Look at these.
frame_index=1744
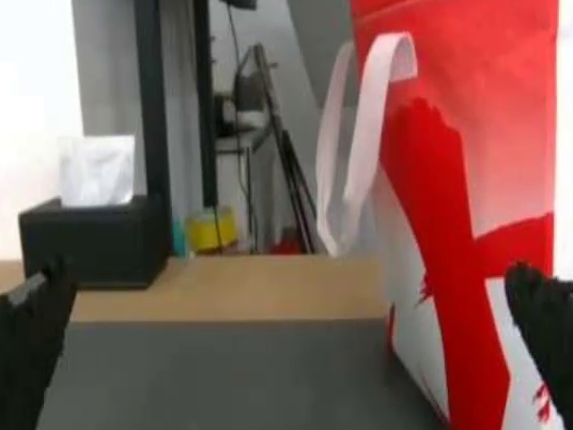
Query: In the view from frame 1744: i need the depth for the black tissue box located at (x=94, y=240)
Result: ~76.3 cm
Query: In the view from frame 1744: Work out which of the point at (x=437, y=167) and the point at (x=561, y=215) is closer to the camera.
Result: the point at (x=561, y=215)
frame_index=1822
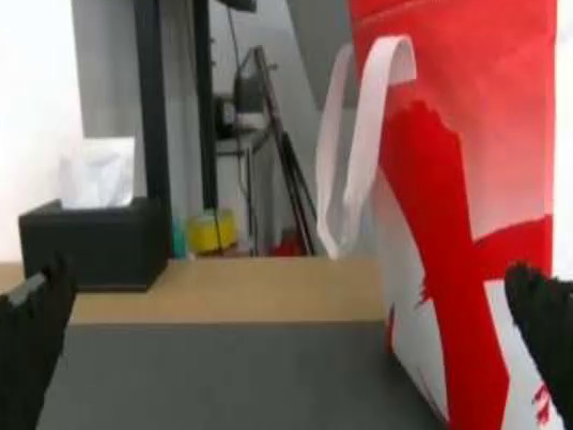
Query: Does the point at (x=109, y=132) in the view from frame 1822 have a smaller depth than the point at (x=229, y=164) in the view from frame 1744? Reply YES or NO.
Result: YES
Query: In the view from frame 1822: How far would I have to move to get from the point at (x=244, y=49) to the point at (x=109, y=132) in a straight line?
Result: ~201.7 cm
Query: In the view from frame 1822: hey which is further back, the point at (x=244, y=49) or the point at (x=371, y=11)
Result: the point at (x=244, y=49)
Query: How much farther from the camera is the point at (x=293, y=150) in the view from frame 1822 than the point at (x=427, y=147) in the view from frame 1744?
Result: 262.3 cm
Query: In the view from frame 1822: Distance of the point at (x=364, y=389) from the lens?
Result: ~50.2 cm
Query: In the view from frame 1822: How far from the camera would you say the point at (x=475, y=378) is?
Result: ~35.1 cm
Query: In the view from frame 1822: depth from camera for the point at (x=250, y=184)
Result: ~204.0 cm
